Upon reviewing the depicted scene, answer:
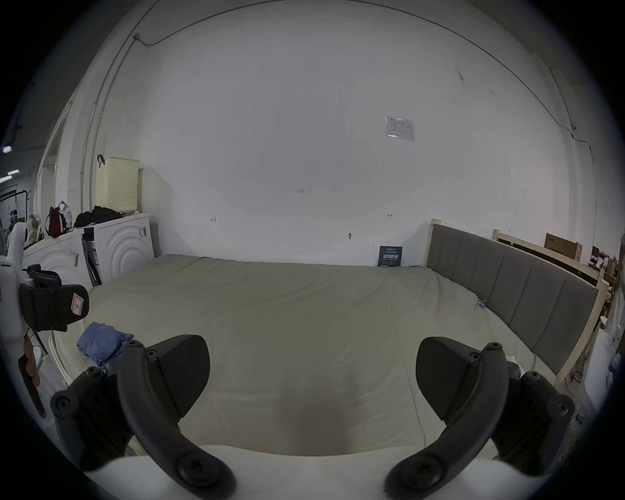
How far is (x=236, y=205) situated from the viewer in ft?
3.922

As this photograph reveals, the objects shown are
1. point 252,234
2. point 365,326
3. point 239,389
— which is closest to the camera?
point 239,389

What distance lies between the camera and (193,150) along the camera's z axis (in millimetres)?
1091

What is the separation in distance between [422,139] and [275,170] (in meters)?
1.075

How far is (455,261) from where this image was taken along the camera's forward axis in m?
0.833

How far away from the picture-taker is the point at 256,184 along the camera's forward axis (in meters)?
1.158

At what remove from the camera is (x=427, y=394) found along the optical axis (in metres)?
0.068

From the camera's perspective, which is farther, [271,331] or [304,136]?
[304,136]

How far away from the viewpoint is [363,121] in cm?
102.3

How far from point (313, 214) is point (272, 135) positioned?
609mm

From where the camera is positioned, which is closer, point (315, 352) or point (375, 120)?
point (315, 352)

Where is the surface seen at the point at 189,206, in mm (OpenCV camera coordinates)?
(-952, -338, 1202)

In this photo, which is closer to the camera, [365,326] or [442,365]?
[442,365]

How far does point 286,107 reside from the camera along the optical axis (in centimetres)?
101.1

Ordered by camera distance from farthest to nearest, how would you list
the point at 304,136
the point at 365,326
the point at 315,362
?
the point at 304,136, the point at 365,326, the point at 315,362

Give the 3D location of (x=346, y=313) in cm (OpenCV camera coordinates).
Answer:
(12.2, 23.2, 64.6)

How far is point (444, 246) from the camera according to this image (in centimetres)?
95.6

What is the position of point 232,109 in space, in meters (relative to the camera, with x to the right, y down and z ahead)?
(-0.586, -1.025, 1.011)

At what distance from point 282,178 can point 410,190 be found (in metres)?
0.883

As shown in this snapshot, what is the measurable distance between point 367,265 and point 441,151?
41.44 inches

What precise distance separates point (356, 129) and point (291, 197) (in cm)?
64.1

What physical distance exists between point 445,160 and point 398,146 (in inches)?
16.14

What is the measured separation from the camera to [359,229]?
1215 mm
